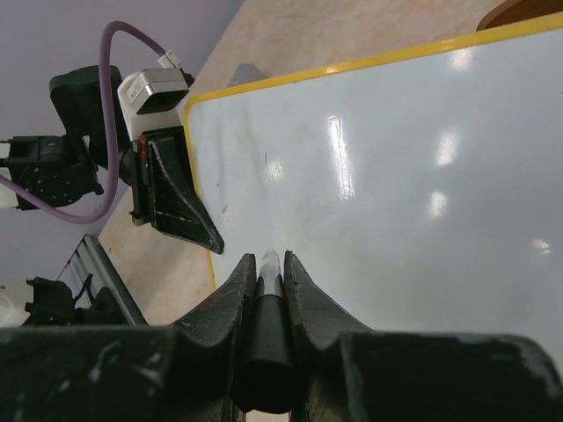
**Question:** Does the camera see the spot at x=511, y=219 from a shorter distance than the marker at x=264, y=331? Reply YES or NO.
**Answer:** NO

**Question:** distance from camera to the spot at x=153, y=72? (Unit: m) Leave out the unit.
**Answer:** 0.297

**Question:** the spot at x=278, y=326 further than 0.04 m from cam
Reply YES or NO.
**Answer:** YES

